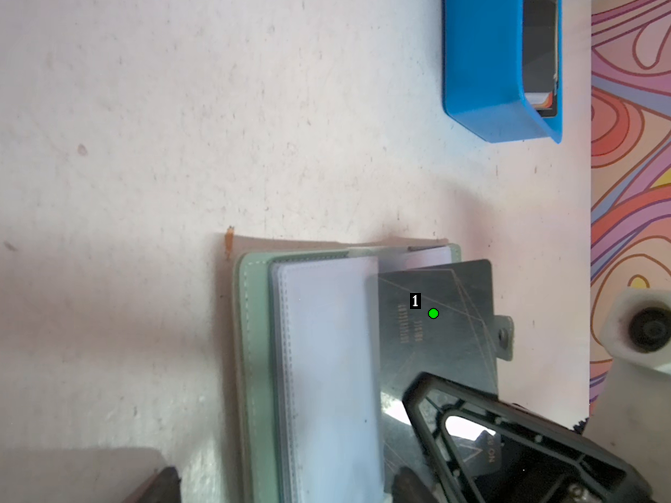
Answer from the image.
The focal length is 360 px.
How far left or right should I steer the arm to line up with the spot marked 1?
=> Right: 6.1 cm.
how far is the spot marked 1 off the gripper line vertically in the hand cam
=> Up: 1.2 cm.
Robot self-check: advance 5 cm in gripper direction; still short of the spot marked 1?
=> Yes.
